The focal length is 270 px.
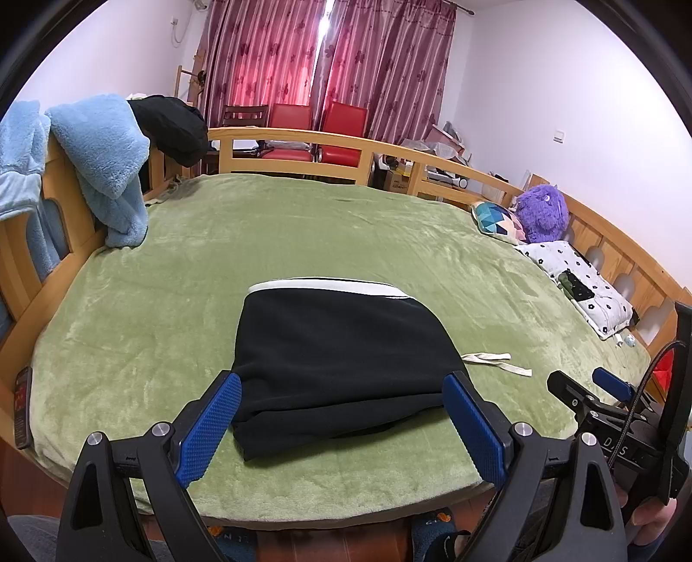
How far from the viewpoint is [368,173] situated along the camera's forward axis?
3.808ft

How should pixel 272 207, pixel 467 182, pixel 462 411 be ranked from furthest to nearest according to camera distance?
pixel 467 182, pixel 272 207, pixel 462 411

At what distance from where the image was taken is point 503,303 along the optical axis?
649 mm

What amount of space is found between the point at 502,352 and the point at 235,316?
0.537 meters

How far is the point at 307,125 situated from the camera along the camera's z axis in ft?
6.278

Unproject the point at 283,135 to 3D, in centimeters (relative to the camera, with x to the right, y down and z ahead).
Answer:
(-25.6, -72.5, 98.6)

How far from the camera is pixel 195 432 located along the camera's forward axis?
0.252 feet

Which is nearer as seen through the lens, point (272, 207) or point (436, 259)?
point (436, 259)

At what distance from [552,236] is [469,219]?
521 mm

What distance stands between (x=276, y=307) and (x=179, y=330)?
179mm

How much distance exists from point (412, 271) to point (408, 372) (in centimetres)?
39.6

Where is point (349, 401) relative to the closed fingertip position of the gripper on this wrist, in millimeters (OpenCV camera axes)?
(9, 81, 159)

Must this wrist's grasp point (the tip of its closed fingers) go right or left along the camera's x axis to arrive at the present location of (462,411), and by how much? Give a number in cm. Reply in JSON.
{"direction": "right", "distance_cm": 5.3}

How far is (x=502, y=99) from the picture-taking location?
1.420 meters

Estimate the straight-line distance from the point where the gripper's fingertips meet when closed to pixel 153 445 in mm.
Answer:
94

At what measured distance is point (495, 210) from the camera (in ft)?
3.815

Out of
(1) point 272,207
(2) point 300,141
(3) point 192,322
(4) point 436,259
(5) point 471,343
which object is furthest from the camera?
(2) point 300,141

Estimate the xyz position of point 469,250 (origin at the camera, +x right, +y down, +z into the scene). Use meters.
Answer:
(0.459, -0.181, 0.870)

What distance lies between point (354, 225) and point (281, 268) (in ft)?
1.182

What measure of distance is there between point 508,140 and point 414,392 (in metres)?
2.150

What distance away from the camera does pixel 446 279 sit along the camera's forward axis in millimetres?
687

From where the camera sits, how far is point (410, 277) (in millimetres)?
654

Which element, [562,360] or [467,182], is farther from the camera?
[467,182]

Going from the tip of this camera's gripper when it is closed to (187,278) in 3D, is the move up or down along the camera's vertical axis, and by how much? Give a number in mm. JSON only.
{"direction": "up", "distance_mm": 84}

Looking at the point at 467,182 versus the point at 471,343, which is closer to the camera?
the point at 471,343

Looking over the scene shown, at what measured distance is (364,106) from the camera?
6.458 feet

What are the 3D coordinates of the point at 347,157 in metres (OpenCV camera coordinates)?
(0.040, -1.088, 1.802)
